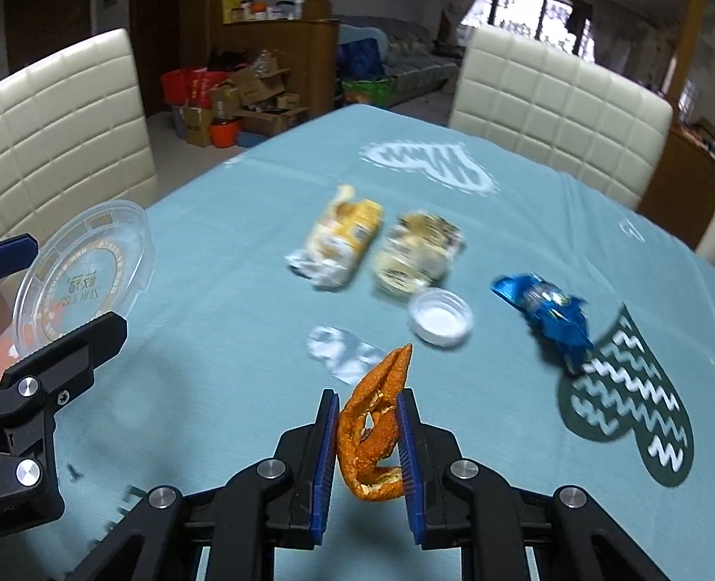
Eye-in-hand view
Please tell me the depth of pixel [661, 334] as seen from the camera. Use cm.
24.7 cm
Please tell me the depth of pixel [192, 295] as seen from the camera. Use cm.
23.3 cm
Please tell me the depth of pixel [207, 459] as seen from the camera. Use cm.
15.6 cm
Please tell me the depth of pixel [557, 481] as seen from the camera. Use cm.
15.7 cm
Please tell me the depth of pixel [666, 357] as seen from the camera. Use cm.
22.8 cm
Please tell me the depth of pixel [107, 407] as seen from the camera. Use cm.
16.5 cm
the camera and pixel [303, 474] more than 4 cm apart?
yes
